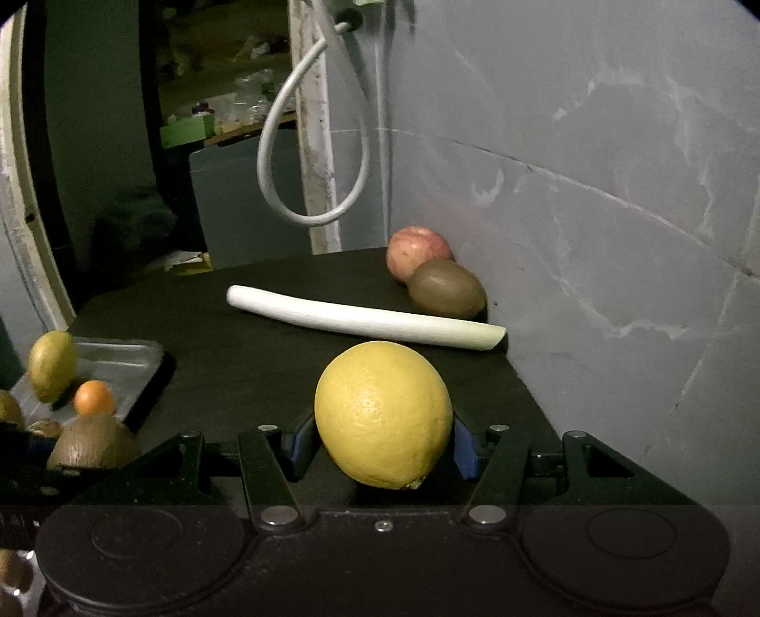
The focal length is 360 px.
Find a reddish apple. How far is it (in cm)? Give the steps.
Location: (418, 254)
Edges: (386, 263), (443, 237)
Size in the image = √((443 − 386)² + (263 − 237)²) = 63 px
Actual size ≈ 6.0 cm
Distance from the camera = focal length × actual size / size in the image = 360 × 6.0 / 63 = 34.3 cm
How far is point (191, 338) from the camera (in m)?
0.296
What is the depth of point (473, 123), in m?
0.251
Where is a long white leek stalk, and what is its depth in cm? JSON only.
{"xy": [361, 317], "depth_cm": 27.5}
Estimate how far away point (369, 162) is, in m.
0.529
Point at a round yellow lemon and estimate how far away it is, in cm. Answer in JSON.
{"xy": [383, 414], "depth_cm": 10.9}
